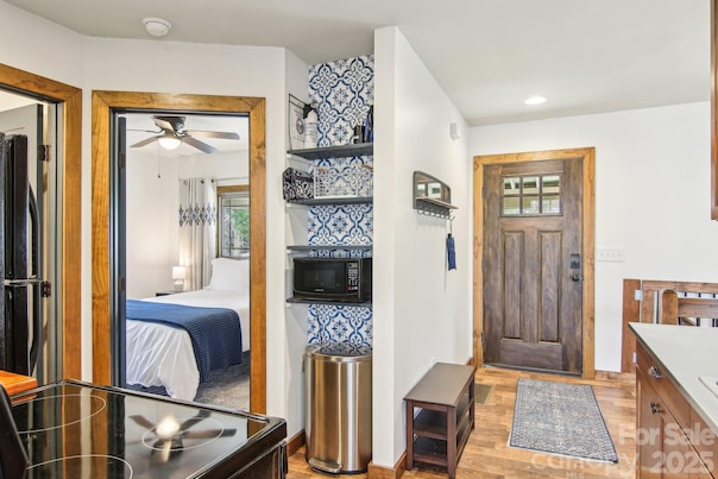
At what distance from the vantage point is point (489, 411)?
11.1ft

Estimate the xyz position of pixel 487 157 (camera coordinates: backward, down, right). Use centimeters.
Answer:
(-449, -81, 128)

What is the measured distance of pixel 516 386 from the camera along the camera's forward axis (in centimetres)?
391

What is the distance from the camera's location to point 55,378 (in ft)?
8.19

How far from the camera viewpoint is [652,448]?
175 cm

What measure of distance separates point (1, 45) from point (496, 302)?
13.6 feet

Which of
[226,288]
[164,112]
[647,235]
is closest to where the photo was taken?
[164,112]

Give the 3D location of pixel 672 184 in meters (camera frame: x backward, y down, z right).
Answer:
(-3.87, -0.47, 2.67)

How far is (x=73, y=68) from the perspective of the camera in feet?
8.22

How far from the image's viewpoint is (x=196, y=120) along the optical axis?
4.65 metres

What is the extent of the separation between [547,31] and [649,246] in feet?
7.87

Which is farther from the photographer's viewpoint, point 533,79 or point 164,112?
point 533,79

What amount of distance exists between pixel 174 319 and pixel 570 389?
10.9 ft

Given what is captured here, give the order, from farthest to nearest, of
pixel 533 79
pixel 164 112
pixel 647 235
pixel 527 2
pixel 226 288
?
1. pixel 226 288
2. pixel 647 235
3. pixel 533 79
4. pixel 164 112
5. pixel 527 2

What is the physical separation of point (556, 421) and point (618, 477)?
29.1 inches

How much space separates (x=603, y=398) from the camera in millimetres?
3609

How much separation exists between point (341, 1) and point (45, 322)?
2.28m

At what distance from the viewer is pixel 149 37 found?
2.57 meters

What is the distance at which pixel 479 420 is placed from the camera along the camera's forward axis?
10.6ft

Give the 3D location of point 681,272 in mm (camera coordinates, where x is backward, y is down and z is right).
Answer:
(-3835, 281, 2730)

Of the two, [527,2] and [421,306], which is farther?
[421,306]

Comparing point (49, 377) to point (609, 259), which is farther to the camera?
point (609, 259)

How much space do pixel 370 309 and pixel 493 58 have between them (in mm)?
1771
